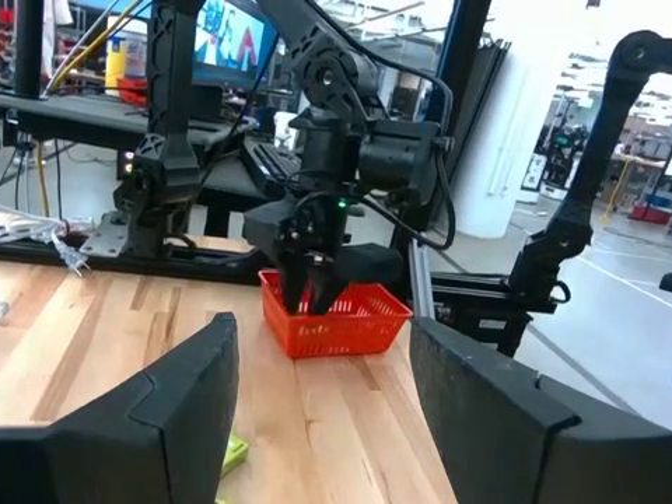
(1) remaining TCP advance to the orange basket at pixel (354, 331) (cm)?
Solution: about 33.7 cm
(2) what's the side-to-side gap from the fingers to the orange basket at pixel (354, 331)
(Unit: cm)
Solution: right: 6.4 cm
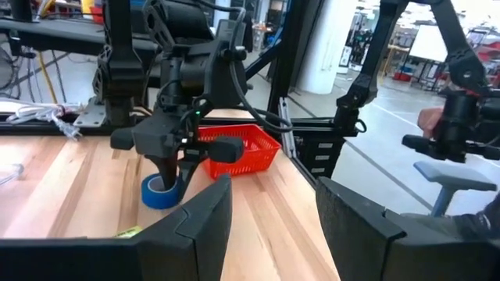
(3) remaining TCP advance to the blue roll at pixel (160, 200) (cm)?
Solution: about 21.7 cm
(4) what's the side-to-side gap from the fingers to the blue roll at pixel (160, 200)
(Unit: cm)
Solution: left: 14.3 cm
